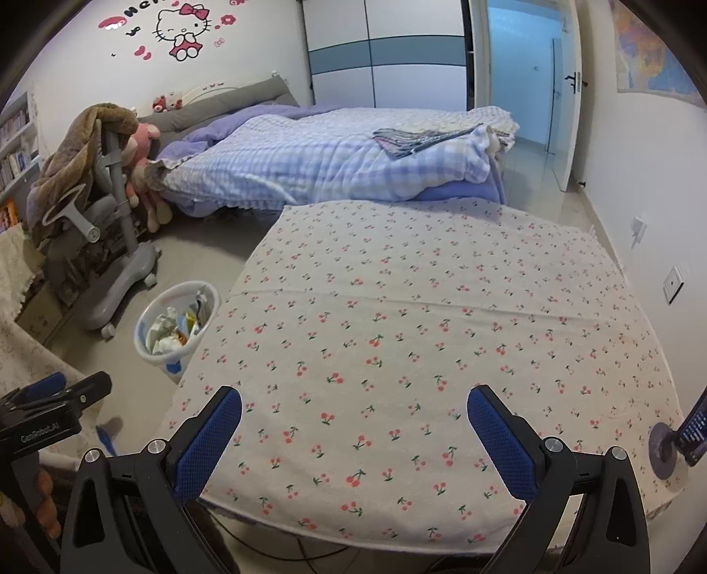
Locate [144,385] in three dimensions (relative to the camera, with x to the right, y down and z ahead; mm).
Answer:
(-666, 231, 647)

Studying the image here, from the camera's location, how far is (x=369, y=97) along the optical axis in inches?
78.61

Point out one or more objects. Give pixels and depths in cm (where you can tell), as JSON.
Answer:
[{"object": "cloth", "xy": [419, 330], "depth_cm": 31.9}, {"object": "stand", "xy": [689, 435]}]

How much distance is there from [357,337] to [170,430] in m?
0.260

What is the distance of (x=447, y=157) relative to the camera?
0.449m

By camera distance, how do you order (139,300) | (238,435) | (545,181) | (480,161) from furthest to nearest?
(545,181) → (139,300) → (480,161) → (238,435)

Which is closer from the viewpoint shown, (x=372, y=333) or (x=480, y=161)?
(x=372, y=333)

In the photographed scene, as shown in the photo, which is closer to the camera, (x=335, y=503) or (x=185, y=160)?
(x=335, y=503)

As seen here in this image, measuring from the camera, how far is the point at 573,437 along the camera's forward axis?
0.197 m

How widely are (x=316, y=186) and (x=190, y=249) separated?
88.9 centimetres

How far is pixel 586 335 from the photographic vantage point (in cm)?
28.2

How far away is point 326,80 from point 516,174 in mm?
2050

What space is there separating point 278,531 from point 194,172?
1304mm

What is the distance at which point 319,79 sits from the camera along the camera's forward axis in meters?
2.053

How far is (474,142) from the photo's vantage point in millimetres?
440

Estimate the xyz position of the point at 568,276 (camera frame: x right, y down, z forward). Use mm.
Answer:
(368, -62, 367)

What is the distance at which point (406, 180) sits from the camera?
503 millimetres

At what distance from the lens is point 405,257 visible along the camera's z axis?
1.379 feet
